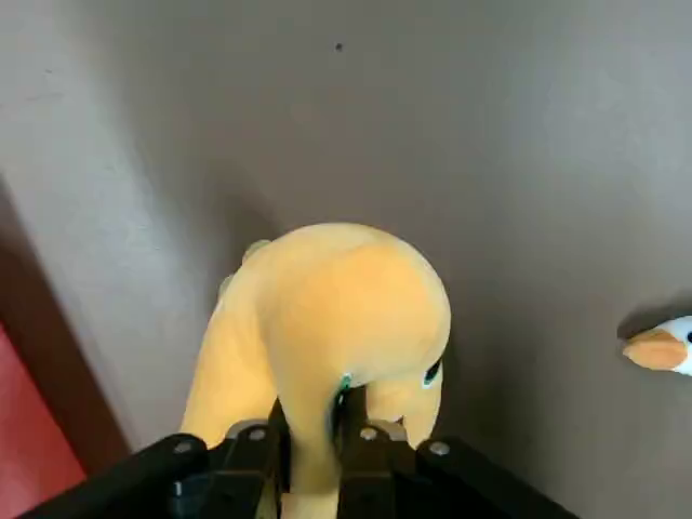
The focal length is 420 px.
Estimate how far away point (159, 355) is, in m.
0.272
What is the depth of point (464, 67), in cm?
23.1
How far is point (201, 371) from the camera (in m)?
0.152
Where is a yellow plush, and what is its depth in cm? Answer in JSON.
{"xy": [330, 305], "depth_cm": 13.4}
